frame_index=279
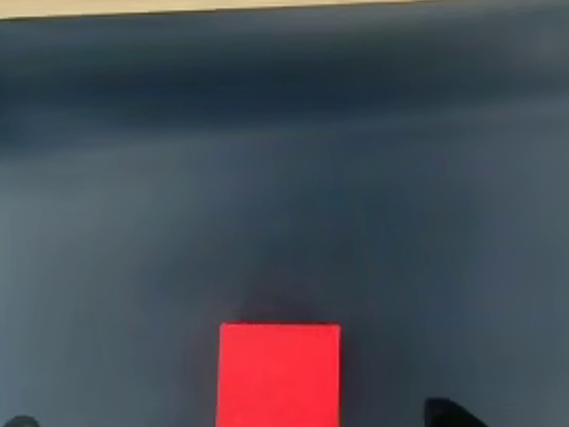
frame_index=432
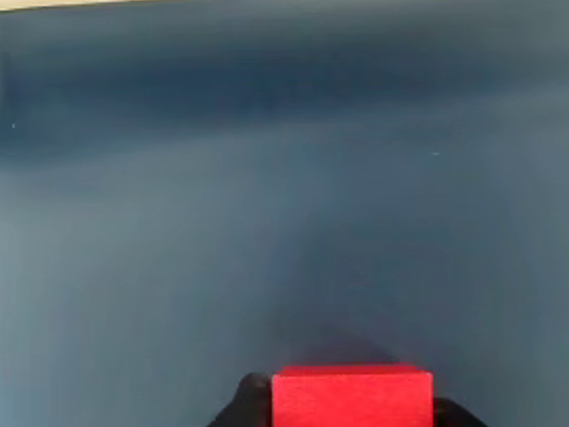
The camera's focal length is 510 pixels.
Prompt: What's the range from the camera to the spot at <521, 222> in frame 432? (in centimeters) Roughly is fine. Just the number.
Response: 16

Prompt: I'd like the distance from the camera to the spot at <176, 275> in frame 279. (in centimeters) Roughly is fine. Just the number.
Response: 16

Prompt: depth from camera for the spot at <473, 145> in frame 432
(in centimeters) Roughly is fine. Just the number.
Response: 17

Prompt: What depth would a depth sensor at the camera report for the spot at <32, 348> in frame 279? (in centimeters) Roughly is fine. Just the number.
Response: 16

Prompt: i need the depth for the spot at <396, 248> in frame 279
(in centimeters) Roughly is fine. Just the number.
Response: 16

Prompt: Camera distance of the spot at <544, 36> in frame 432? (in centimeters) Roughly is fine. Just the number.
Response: 17

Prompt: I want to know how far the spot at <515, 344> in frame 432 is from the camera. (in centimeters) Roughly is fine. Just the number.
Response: 15

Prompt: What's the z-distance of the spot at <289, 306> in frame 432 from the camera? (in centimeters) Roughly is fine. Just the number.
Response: 16

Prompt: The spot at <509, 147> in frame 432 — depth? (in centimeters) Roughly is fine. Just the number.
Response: 17

